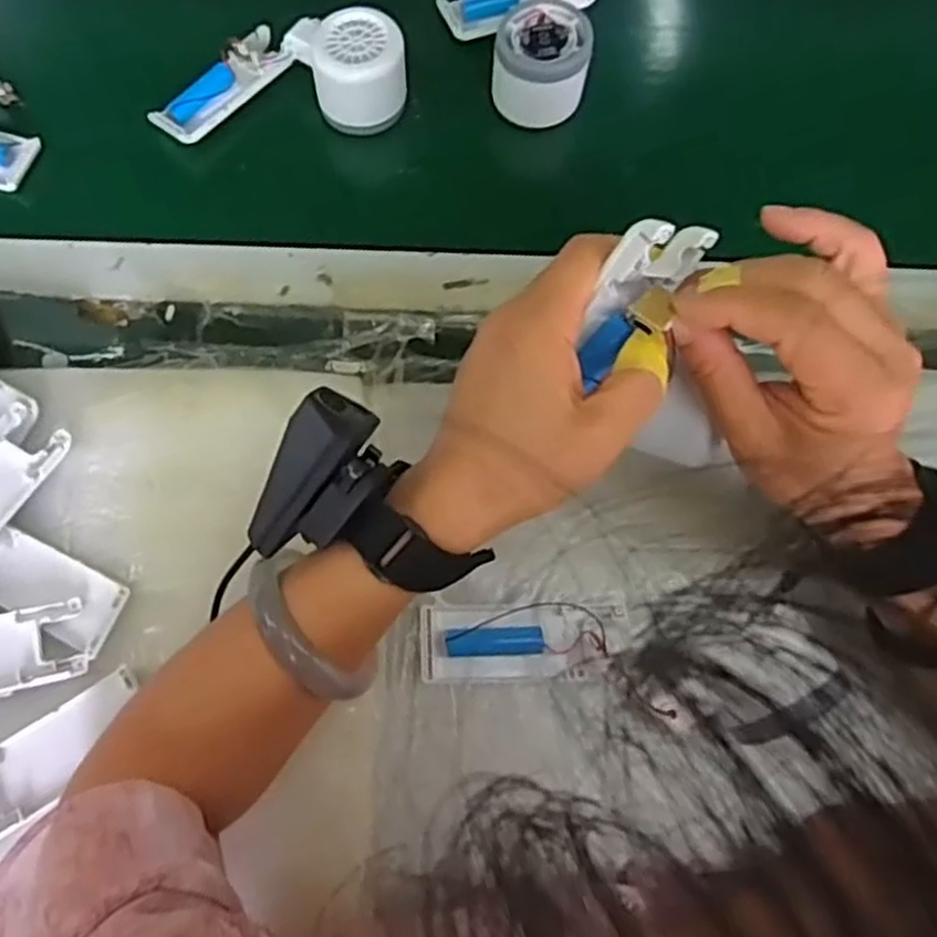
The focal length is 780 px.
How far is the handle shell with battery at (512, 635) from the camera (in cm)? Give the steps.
Opposite edges: (419, 644), (627, 638)
Physical size ≈ 10.6 cm
Size in the image = sqrt((627 - 419)^2 + (644 - 638)^2) = 208 px
Depth = focal length * physical size / size in the image = 780 * 10.6 / 208 = 39.8 cm
